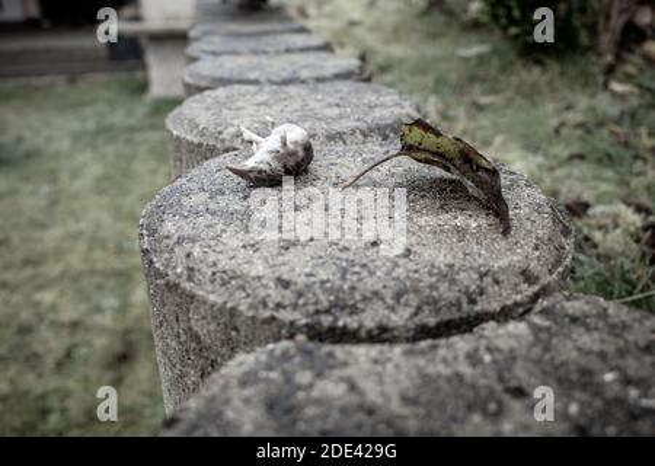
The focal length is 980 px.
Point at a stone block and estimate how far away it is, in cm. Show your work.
Location: (335, 258)
Opposite edges: (146, 275), (571, 235)
Size in the image = √((571 − 146)² + (275 − 235)²) = 427 px
Physical size ≈ 20.0 cm
Distance from the camera = focal length × physical size ÷ size in the image = 980 × 20.0 ÷ 427 = 45.9 cm
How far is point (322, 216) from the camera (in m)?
0.496
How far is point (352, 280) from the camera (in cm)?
43.8
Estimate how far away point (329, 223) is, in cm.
48.8
